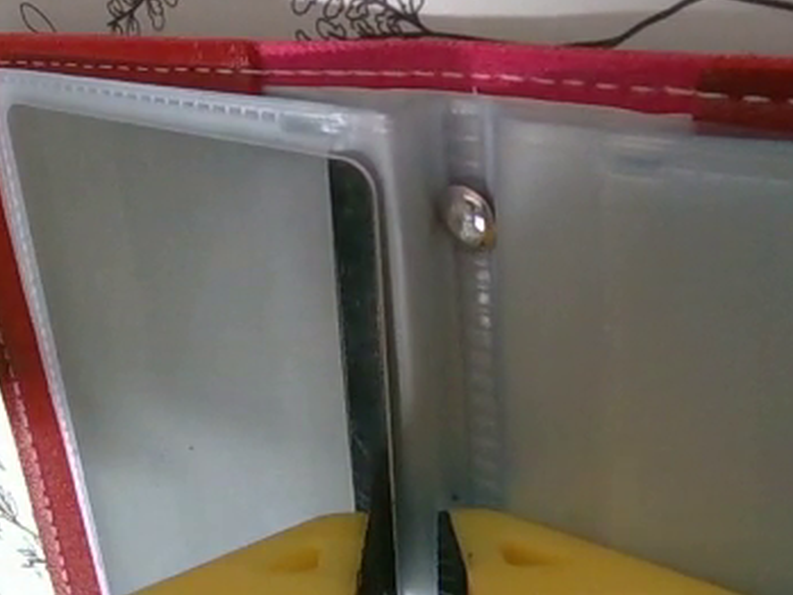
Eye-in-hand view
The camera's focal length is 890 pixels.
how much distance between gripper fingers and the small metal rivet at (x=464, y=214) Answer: ~3.8 cm
